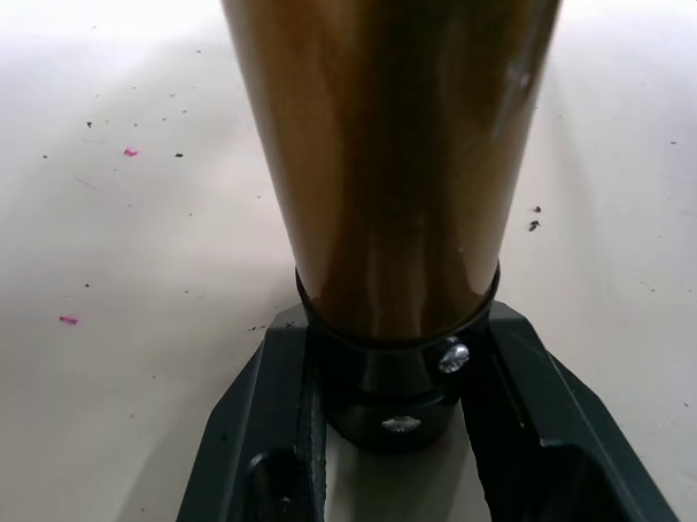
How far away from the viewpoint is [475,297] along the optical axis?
6.4cm

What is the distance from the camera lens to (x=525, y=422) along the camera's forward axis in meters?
0.06

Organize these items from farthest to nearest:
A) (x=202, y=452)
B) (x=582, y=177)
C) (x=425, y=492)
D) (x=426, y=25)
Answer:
(x=582, y=177) > (x=425, y=492) > (x=202, y=452) > (x=426, y=25)

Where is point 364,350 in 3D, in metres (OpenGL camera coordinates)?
(0.002, -0.013, -0.065)

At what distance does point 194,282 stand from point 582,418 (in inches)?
3.51

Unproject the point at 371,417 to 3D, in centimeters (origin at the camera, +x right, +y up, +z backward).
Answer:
(0.4, -2.6, -7.5)

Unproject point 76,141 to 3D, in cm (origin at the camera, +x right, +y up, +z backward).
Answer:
(-9.7, 4.3, -15.8)

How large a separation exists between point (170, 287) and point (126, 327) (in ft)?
0.05

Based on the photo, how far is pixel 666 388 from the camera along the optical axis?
3.80 inches

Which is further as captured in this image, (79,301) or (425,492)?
(79,301)

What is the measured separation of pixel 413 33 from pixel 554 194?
11.4 cm

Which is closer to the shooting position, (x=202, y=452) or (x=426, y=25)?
(x=426, y=25)

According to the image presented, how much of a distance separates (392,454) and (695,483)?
0.06 m

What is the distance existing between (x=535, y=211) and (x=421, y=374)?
0.09m

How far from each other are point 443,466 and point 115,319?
8.1 cm

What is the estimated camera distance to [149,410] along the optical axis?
3.60 inches

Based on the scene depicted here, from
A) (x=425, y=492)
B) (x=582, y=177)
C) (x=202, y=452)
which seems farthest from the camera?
(x=582, y=177)

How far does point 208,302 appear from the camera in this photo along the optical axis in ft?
0.36

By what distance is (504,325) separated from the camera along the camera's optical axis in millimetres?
74

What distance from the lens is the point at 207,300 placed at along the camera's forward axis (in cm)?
10.9

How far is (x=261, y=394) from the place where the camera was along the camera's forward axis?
63mm

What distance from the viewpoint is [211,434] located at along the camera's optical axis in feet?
0.20

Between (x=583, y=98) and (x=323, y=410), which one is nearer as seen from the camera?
(x=323, y=410)
